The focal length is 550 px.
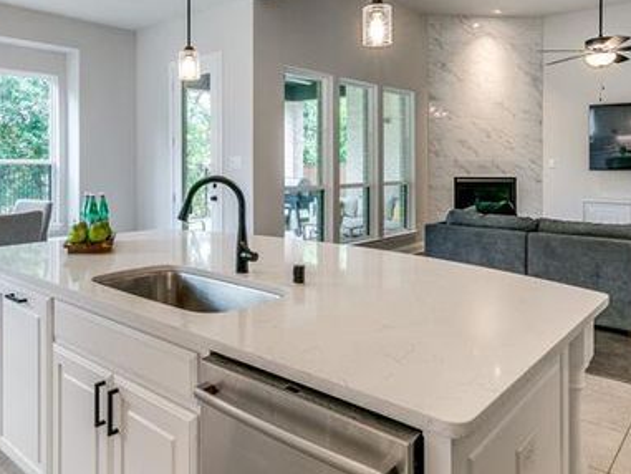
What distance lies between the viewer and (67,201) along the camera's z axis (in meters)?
5.89

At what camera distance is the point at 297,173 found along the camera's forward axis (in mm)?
5915

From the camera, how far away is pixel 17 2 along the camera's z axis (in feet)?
15.8

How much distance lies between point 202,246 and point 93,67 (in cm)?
409

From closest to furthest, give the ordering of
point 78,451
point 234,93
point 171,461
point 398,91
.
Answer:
1. point 171,461
2. point 78,451
3. point 234,93
4. point 398,91

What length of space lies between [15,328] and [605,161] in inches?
278

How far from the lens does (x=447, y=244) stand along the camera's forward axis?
190 inches

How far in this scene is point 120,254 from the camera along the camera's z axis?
2411mm

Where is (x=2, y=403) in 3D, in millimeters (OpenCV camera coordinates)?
(-1261, 642, 2232)

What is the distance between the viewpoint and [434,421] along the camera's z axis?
3.16 feet

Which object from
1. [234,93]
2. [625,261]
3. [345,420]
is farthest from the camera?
[234,93]

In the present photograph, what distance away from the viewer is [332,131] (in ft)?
19.9

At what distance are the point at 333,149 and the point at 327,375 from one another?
5137 millimetres

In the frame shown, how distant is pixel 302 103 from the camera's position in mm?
5890

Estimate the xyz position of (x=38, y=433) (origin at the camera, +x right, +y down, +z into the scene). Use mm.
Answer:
(-997, 678, 2018)

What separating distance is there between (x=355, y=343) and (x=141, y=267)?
1.13m

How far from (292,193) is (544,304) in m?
4.39

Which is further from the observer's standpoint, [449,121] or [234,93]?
[449,121]

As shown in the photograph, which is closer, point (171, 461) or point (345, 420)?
point (345, 420)

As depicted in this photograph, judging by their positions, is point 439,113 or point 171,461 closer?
point 171,461

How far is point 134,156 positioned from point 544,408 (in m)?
5.62

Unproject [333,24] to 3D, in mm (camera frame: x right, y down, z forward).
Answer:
(181, -2398, 5860)

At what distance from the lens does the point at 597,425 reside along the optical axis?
2.89m
